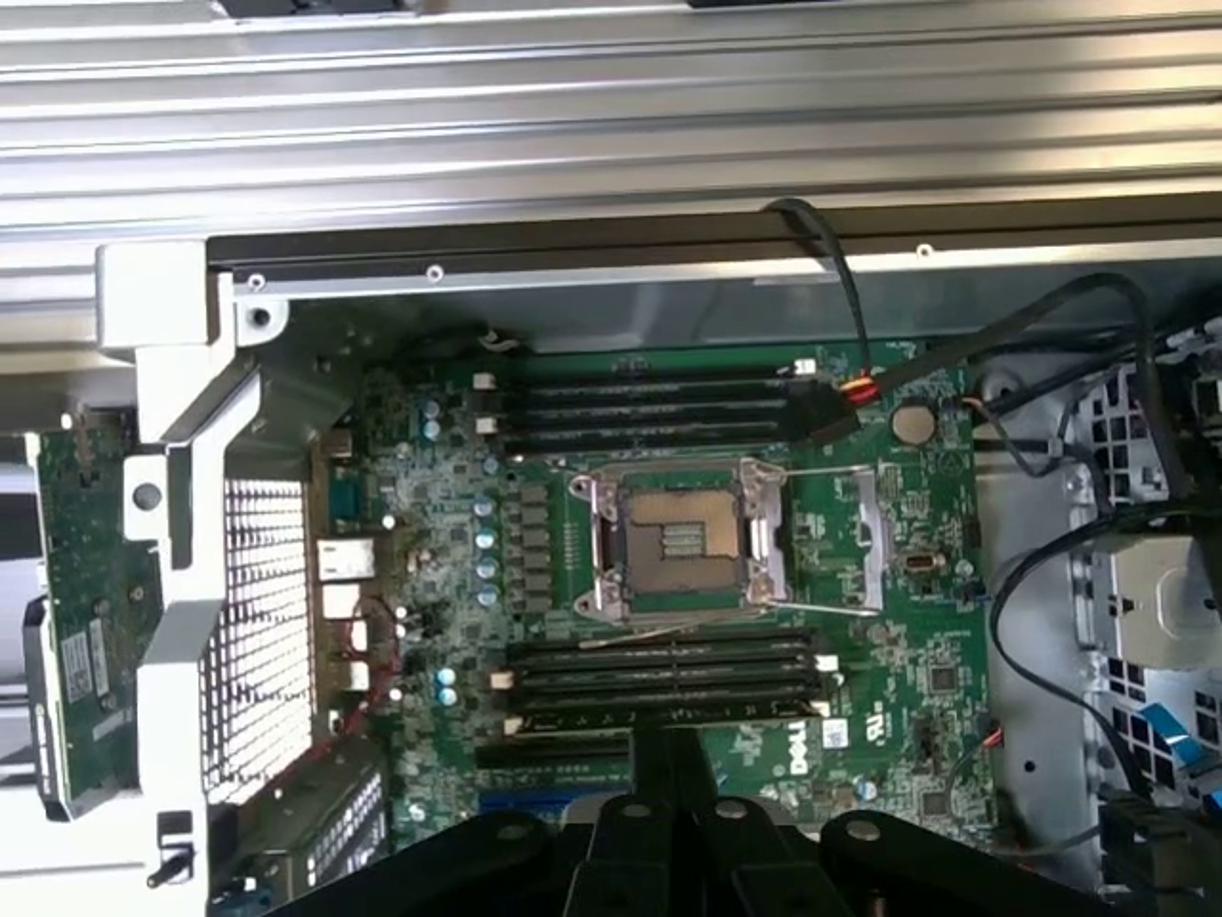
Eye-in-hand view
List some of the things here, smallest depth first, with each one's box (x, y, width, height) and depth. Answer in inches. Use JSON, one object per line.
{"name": "black power cable", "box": [764, 197, 110, 179], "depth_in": 8.2}
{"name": "black power cable", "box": [987, 501, 235, 296], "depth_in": 10.8}
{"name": "black power cable", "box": [987, 285, 235, 131], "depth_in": 11.6}
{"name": "green circuit board", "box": [23, 413, 139, 407], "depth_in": 11.9}
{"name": "black power cable", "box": [945, 734, 157, 126], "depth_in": 13.3}
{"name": "green circuit board", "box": [330, 344, 663, 502], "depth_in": 13.9}
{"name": "metal CPU socket", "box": [569, 458, 218, 167], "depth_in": 14.0}
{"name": "black power cable", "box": [964, 399, 149, 115], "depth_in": 14.4}

